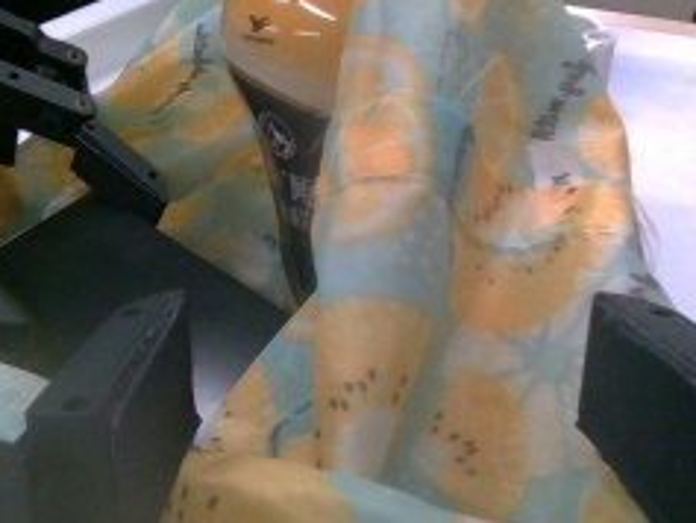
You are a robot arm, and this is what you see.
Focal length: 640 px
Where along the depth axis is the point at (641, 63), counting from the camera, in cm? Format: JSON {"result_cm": 39.3}
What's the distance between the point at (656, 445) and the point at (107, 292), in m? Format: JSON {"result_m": 0.178}
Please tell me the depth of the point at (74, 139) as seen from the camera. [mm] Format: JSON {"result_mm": 222}
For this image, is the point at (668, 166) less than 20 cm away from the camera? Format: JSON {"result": false}
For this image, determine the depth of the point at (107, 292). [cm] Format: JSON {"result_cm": 21.0}
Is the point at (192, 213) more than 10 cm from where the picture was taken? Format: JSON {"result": true}
